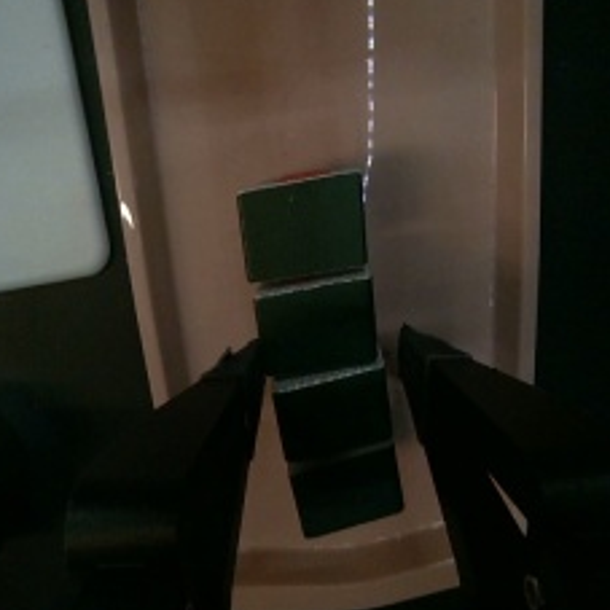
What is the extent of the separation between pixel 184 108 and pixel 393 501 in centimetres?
12.8

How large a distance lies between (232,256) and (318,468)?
7.1 centimetres

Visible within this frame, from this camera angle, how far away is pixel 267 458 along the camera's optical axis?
0.185 meters

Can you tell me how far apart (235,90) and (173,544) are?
0.402 ft

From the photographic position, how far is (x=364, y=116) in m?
0.157

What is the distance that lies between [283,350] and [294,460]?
2.8 centimetres

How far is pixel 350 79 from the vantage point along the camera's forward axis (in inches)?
6.07

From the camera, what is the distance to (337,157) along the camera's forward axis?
6.29 inches

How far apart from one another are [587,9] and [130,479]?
0.187 m

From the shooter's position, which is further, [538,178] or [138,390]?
[138,390]

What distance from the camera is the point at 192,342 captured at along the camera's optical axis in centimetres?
17.5

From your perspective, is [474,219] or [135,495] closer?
[135,495]

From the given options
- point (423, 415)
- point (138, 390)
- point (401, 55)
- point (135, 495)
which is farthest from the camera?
point (138, 390)

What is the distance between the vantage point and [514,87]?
151 mm

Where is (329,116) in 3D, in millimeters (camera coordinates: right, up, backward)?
(9, 53, -157)

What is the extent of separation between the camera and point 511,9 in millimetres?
146

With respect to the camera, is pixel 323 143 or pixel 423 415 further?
pixel 323 143

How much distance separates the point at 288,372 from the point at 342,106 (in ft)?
0.253

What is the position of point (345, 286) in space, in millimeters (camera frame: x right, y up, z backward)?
(12, 4, -128)

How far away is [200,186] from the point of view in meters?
0.161

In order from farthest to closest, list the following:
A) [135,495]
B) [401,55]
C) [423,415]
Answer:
[401,55] > [423,415] > [135,495]

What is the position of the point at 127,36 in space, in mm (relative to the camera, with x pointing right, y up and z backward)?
(-63, 71, -148)

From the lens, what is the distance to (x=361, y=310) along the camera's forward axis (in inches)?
5.08
